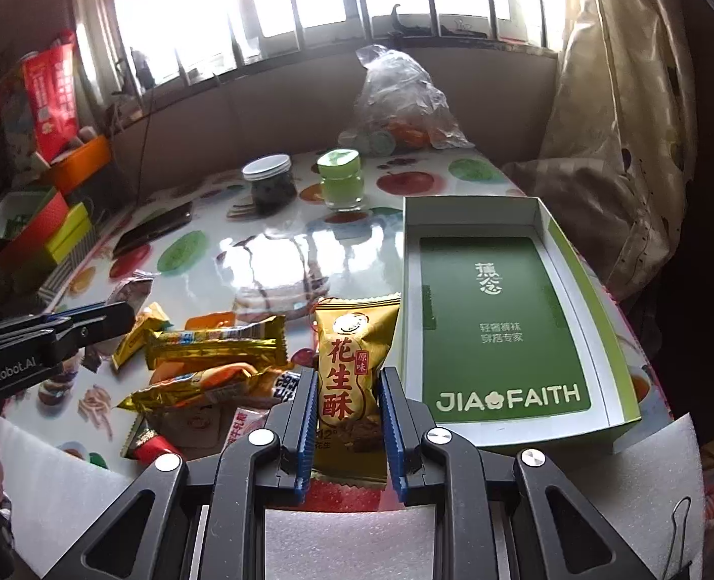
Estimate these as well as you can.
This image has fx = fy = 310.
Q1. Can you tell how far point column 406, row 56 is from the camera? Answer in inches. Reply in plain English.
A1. From where the picture was taken, point column 406, row 56 is about 15.2 inches away.

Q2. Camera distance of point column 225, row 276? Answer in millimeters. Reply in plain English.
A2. From the lens, point column 225, row 276 is about 315 millimeters away.

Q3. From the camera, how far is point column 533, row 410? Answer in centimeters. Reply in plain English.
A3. In this image, the depth of point column 533, row 410 is roughly 16.3 centimeters.

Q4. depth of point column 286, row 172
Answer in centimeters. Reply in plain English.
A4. The distance from the camera to point column 286, row 172 is 40.6 centimeters.

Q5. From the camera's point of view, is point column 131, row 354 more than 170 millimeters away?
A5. yep

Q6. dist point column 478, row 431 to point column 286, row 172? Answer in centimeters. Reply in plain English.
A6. The direct distance between point column 478, row 431 and point column 286, row 172 works out to 38.8 centimeters.

